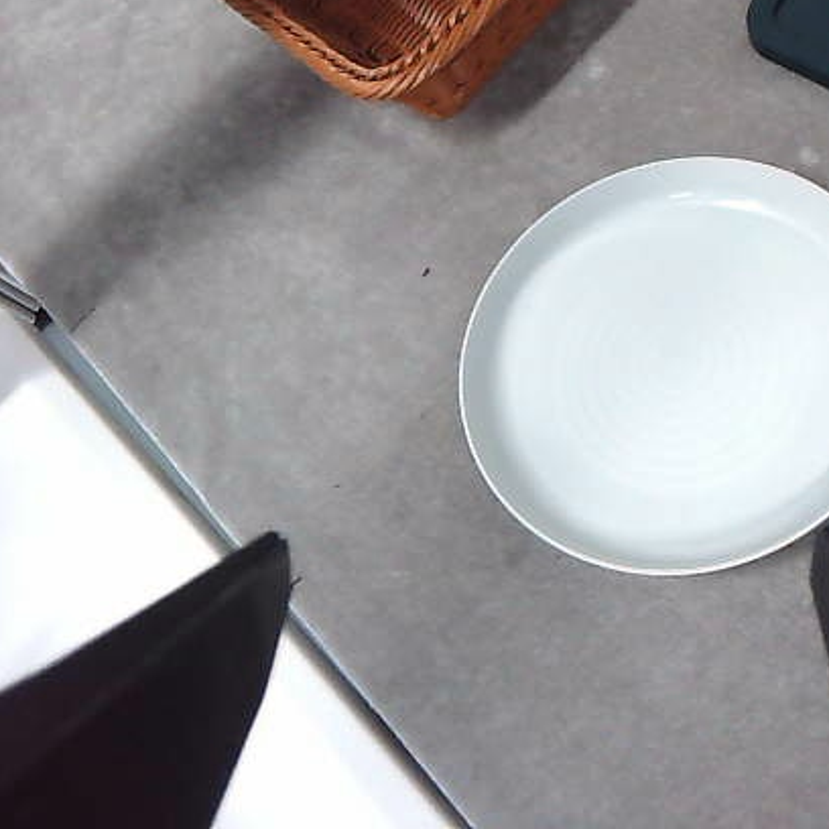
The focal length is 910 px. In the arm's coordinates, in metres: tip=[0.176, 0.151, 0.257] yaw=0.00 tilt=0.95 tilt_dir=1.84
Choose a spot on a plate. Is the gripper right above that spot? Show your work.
Plate: at (687, 364)
Where the gripper would land: (787, 756)
Offset right in the picture ≈ -0.021 m
Offset up in the picture ≈ 0.149 m
Picture right, in the arm's axes = (cos(yaw), sin(yaw)) = (cos(0.00), sin(0.00)) = (1.000, 0.000)
Picture up, in the arm's axes = (-sin(yaw), cos(yaw)) = (0.000, 1.000)
Move = offset right * picture right + offset up * picture up = -0.021 * (1.000, 0.000) + 0.149 * (0.000, 1.000) = (-0.021, 0.149) m
Goal = tip + move = (0.176, 0.151) + (-0.021, 0.149) = (0.155, 0.300) m
Length of the move = sqrt((-0.021)^2 + 0.149^2) = 0.150 m
Lined up (within 0.02 m)? 0.150 >= 0.02, so no
